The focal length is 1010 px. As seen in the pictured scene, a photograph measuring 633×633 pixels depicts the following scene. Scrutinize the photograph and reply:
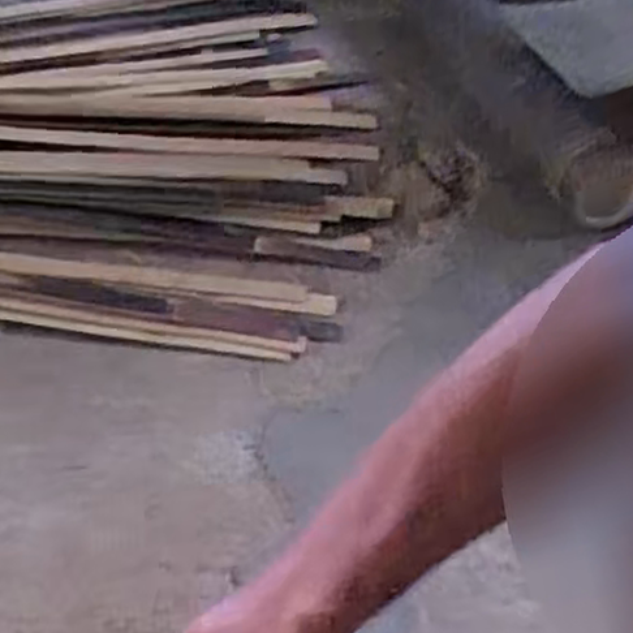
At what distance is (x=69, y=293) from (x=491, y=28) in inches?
25.36

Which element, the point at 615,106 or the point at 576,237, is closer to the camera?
the point at 576,237

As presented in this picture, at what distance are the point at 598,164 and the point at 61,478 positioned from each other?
579 millimetres

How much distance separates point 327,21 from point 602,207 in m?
0.449

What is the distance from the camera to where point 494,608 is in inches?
27.13

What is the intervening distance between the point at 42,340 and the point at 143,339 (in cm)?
8.6

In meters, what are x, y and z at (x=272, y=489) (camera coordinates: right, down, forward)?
(-0.033, 0.128, 0.757)

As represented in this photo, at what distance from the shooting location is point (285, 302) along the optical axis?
2.943 feet

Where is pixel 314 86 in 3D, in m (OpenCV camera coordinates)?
(-0.003, -0.256, 1.126)

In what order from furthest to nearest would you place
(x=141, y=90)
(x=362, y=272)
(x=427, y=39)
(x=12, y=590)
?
(x=427, y=39) → (x=141, y=90) → (x=362, y=272) → (x=12, y=590)

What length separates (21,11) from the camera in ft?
3.982

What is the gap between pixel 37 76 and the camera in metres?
1.080

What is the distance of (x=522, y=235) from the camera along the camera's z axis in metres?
0.985

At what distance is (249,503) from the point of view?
74.9cm

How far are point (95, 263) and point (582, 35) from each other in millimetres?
695

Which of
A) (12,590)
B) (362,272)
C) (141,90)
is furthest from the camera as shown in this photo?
(141,90)

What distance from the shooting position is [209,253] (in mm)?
928

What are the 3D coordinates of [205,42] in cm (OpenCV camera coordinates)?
(-13.0, -32.0, 116.7)

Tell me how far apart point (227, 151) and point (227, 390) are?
1.022 ft

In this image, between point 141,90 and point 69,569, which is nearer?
point 69,569

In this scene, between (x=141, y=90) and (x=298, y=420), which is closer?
(x=298, y=420)

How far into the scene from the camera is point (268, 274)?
919mm

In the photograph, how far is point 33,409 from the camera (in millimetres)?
800
